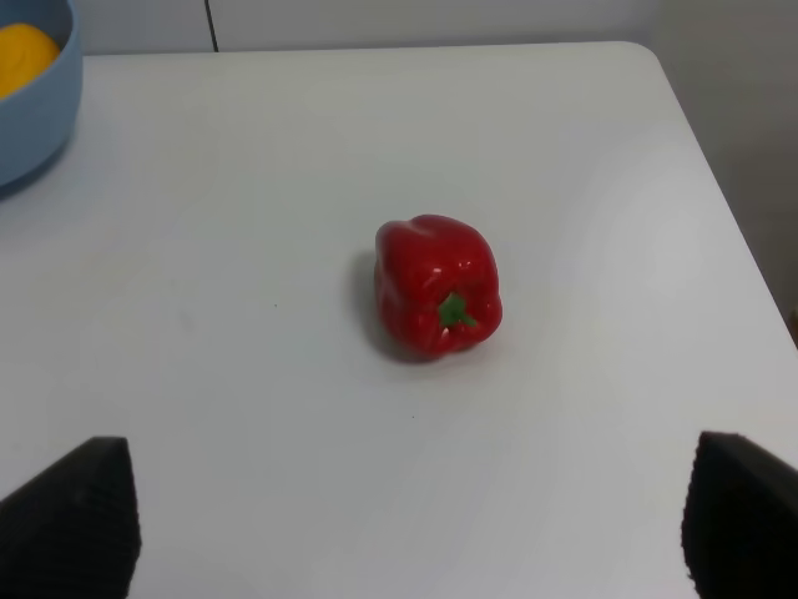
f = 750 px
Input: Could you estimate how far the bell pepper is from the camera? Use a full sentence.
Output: The depth of the bell pepper is 0.418 metres.
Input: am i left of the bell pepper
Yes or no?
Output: Yes.
